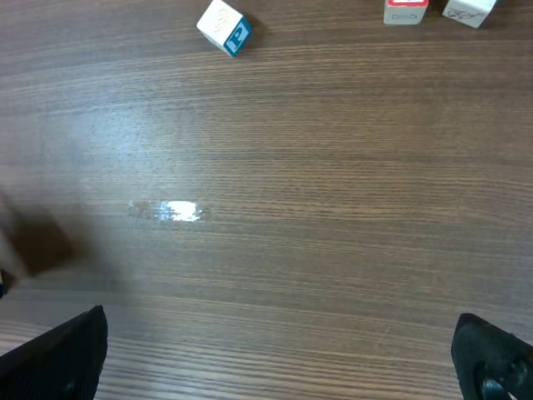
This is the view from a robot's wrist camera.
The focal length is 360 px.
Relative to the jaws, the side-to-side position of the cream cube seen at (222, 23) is 50mm to the left.
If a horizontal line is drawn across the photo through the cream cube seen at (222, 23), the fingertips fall below it.
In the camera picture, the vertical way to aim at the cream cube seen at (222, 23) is up.
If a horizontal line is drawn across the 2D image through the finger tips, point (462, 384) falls below it.
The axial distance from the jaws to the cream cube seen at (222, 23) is 264mm.
